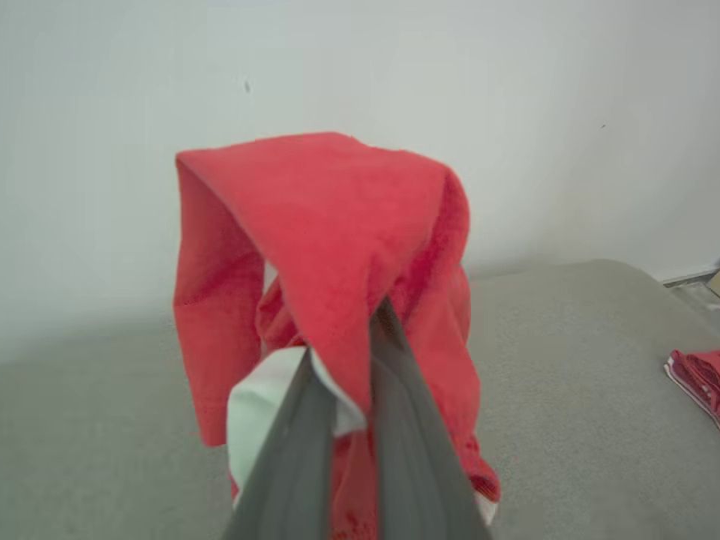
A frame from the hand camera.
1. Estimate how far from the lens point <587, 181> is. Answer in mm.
~700 mm
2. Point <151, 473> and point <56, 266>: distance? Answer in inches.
~12.2 in
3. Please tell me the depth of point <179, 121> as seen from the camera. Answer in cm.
~40.7 cm
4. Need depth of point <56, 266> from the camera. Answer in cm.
~45.2 cm
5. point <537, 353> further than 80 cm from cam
nope
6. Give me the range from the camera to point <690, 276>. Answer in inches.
~44.0 in
